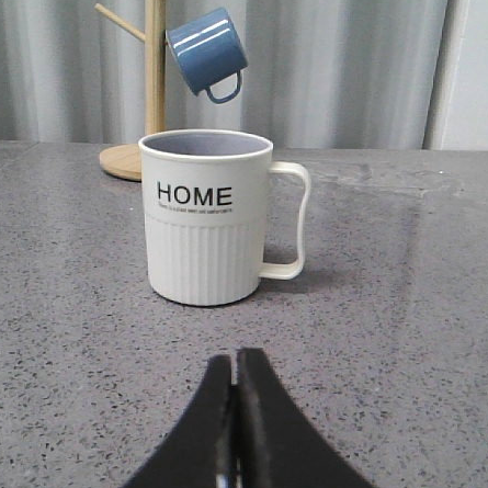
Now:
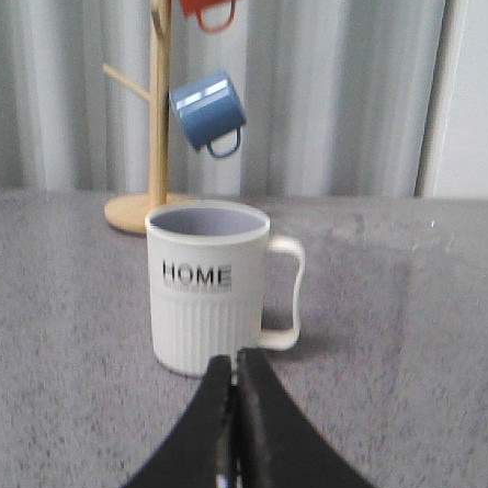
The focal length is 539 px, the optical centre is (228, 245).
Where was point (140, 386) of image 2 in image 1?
[135, 315]
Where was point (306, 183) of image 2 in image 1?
[309, 135]
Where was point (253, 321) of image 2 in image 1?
[255, 248]
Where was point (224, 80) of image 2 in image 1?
[223, 19]
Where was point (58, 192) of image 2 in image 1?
[52, 143]
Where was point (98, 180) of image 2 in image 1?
[93, 133]
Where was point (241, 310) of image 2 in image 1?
[242, 234]
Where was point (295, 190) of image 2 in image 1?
[298, 142]
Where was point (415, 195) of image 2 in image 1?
[422, 148]
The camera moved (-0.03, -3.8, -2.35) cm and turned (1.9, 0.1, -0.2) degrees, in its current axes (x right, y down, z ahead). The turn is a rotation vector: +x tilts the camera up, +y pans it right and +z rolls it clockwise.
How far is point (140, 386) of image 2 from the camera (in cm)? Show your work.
Match in image 1: (135, 315)
Lens distortion: small
Corrected for the turn = (135, 315) rotated by (-1.9, -0.1, 0.2) degrees = (133, 333)
Parallax in y = 333 - 386 = -53 px
Pixels from centre = 333 - 245 = 88 px
Depth = (focal length * move down - pixels from centre * move ahead) / parallax = (539 * (-3.8) - 88 * (-2.35)) / (-53) = (-2048.2 - (-206.8)) / (-53) = -1841.4 / (-53) = 34.7 cm
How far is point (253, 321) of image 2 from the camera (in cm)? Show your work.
Match in image 1: (255, 248)
Lens distortion: small
Corrected for the turn = (255, 248) rotated by (-1.9, -0.1, 0.2) degrees = (254, 266)
Parallax in y = 266 - 321 = -55 px
Pixels from centre = 266 - 245 = 21 px
Depth = (focal length * move down - pixels from centre * move ahead) / parallax = (539 * (-3.8) - 21 * (-2.35)) / (-55) = (-2048.2 - (-49.35)) / (-55) = -1998.85 / (-55) = 36.3 cm
